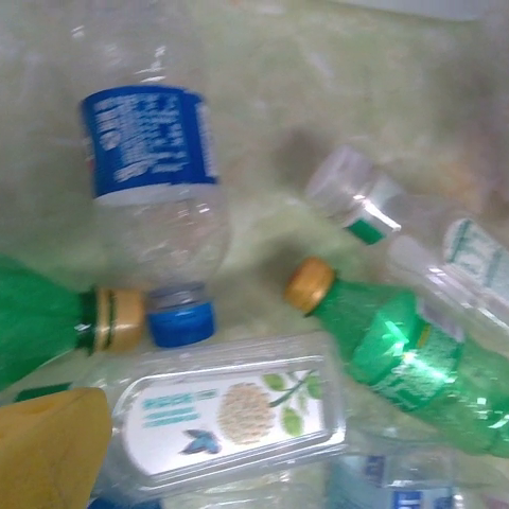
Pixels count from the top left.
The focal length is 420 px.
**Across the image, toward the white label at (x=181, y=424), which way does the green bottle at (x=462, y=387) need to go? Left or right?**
Left

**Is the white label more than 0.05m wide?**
No

